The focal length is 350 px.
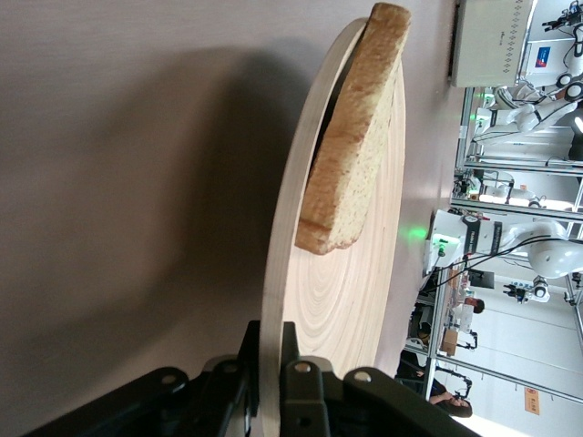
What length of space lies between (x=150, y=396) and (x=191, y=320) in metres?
0.098

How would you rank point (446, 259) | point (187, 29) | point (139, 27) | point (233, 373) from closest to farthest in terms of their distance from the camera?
1. point (233, 373)
2. point (139, 27)
3. point (187, 29)
4. point (446, 259)

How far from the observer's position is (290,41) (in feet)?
0.807

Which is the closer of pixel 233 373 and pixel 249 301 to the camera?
pixel 233 373

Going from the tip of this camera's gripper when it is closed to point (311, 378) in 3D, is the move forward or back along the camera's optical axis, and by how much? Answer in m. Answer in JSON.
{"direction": "back", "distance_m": 0.051}

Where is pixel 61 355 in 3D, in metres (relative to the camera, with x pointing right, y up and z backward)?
(-0.091, -0.052, -0.136)

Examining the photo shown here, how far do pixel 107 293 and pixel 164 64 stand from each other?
0.343ft

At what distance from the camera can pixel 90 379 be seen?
0.489ft

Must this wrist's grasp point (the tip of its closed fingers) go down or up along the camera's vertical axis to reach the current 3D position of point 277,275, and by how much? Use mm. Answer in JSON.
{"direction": "up", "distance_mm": 44}

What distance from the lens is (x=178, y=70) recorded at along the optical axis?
165 millimetres

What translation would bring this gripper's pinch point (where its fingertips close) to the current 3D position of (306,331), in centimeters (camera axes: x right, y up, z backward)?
(1.8, -0.8, -6.1)

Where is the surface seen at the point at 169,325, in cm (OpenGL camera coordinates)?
(-6.5, -5.4, -18.4)

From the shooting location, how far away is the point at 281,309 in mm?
123

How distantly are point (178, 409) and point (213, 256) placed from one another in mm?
108

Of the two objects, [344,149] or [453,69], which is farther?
[453,69]

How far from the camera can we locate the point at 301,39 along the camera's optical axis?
0.852 feet

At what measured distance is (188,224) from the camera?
0.186m

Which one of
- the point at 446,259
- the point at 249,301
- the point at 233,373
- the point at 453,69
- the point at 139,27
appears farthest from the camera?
the point at 446,259

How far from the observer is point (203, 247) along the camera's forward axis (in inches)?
7.84

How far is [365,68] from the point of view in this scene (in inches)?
6.29

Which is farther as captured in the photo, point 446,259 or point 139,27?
point 446,259

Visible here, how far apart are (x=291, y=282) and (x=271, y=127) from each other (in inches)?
4.29

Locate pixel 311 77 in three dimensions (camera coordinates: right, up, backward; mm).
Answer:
(13, 116, -281)

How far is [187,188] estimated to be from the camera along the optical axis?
181 mm

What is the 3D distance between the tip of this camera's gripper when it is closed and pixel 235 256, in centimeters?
8.0

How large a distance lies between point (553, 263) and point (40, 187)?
1.281 meters

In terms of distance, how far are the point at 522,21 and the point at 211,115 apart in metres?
1.019
